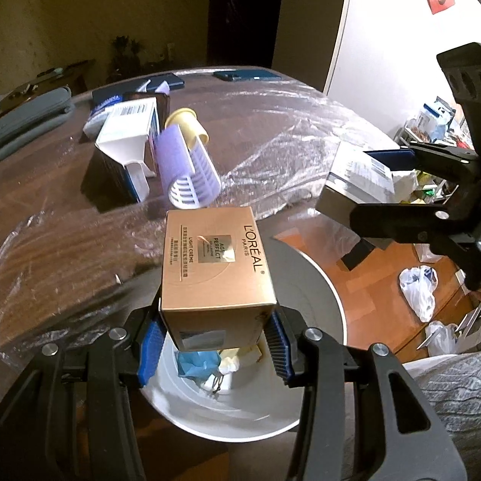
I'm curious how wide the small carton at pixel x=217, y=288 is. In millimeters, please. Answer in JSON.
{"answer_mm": 43}

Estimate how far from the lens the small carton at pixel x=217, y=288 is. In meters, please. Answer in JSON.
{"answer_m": 0.088}

